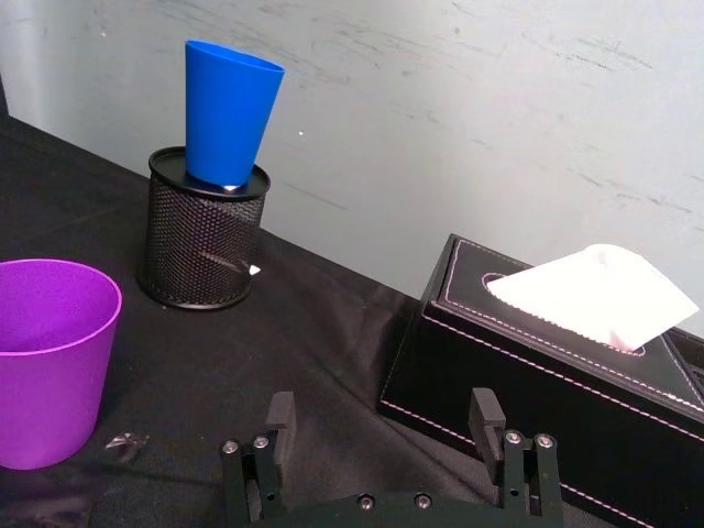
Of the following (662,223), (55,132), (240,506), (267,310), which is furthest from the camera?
(55,132)

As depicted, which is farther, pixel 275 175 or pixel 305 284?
pixel 275 175

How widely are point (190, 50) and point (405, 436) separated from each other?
27.4 cm

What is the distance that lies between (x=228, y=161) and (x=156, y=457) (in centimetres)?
18.1

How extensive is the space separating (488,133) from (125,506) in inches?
22.65

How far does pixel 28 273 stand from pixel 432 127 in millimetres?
538

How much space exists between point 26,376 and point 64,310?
0.203 feet

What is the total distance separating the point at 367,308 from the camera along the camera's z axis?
0.393 metres

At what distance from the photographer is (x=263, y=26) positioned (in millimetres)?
649

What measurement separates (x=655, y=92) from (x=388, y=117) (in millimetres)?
332

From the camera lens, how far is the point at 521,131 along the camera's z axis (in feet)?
1.905

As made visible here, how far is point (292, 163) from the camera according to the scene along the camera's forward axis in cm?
71.6

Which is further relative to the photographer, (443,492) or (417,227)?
(417,227)

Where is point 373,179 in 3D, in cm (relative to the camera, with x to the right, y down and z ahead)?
(3.5, -13.3, 67.8)

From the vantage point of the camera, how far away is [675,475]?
24.6cm

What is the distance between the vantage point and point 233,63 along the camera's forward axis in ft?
0.823

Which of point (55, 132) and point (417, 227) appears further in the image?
point (55, 132)

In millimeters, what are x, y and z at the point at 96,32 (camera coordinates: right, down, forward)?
(-447, -408, 753)

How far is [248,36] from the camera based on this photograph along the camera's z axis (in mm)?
662

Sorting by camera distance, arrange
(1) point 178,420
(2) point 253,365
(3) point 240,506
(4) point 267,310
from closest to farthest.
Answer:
(3) point 240,506 → (1) point 178,420 → (2) point 253,365 → (4) point 267,310

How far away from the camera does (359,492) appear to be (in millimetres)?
235

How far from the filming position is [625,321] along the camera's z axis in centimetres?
26.9

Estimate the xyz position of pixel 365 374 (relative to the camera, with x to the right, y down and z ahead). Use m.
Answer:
(0.011, 0.080, 0.317)
